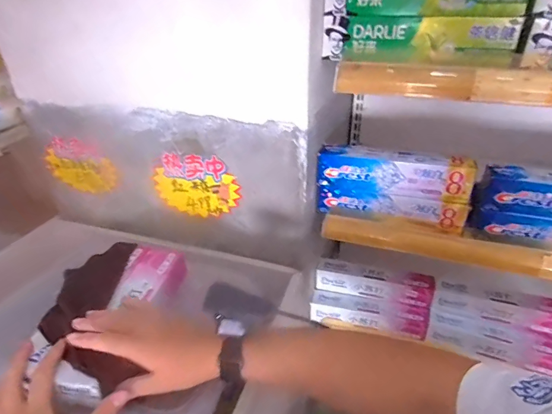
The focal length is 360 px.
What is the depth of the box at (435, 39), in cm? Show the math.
Opposite edges: (322, 35), (517, 40)
Physical size ≈ 24.8 cm
Apparent size = √((517 − 322)² + (40 − 35)²) = 195 px
Distance from the camera = focal length × physical size / apparent size = 360 × 24.8 / 195 = 45.8 cm
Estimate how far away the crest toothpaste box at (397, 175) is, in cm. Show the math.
Opposite edges: (317, 163), (475, 181)
Physical size ≈ 25.1 cm
Apparent size = √((475 − 317)² + (181 − 163)²) = 159 px
Distance from the camera = focal length × physical size / apparent size = 360 × 25.1 / 159 = 56.8 cm
